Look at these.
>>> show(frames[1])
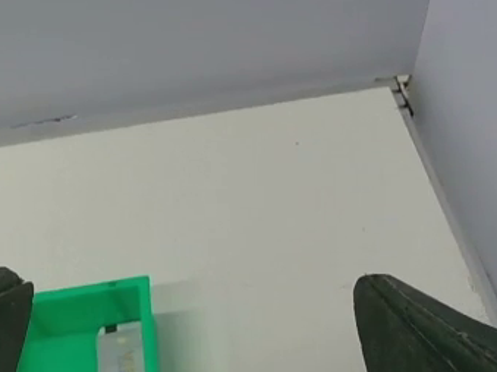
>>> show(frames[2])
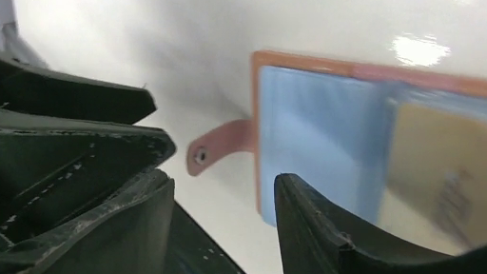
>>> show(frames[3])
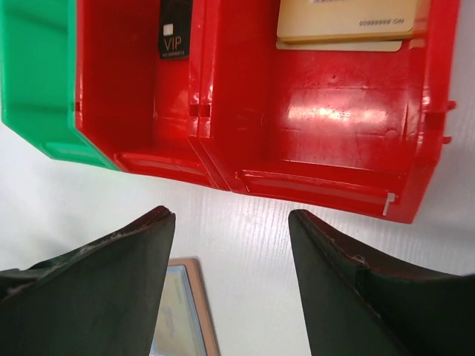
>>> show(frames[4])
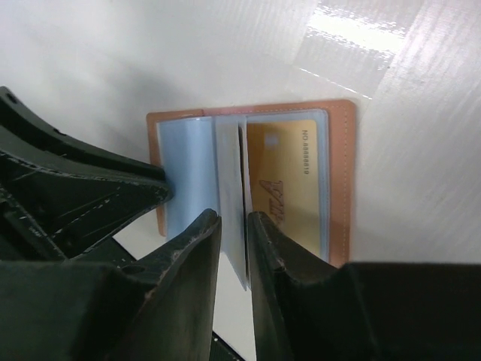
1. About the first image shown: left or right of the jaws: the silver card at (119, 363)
Left
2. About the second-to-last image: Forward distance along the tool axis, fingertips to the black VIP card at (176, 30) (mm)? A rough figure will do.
~184 mm
